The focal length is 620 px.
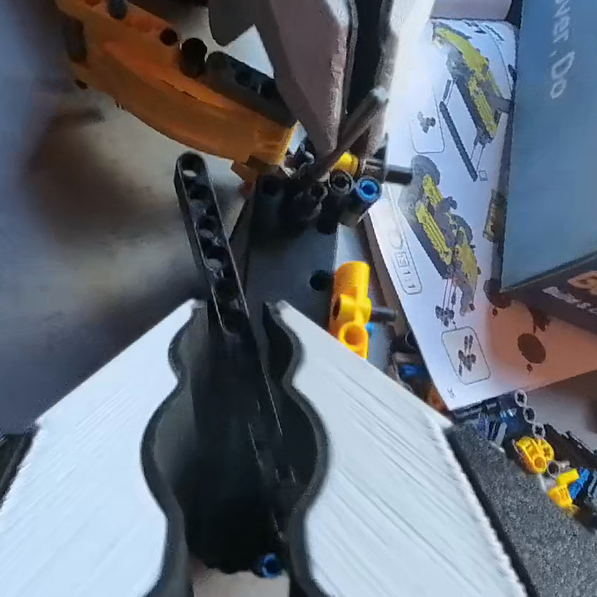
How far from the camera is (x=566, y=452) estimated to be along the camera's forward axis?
27.5cm

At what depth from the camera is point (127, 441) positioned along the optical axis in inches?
3.52

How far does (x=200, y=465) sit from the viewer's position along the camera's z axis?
0.14m

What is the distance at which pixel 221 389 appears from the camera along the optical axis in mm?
143

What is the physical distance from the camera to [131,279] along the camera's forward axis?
0.704 feet

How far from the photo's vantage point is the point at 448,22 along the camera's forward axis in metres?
0.33

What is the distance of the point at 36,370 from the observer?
0.623 ft

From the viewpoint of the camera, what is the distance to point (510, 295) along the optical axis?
276 millimetres
